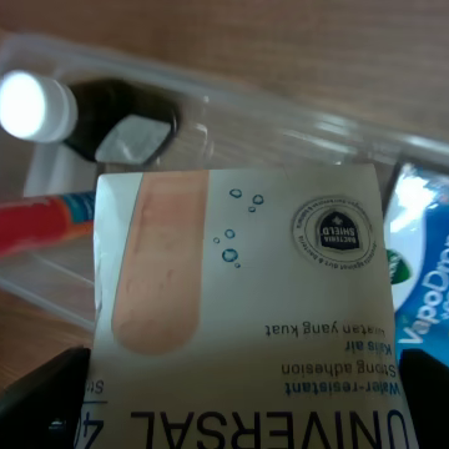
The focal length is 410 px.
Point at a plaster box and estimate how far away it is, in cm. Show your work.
Location: (241, 287)
Edges: (96, 306), (392, 306)
Apparent span = 392 - 96 = 296 px
Real span: about 6.0 cm
Depth = focal length * real span / apparent span = 410 * 6.0 / 296 = 8.3 cm
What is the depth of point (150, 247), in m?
0.088
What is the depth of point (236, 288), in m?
0.082
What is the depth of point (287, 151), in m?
0.262
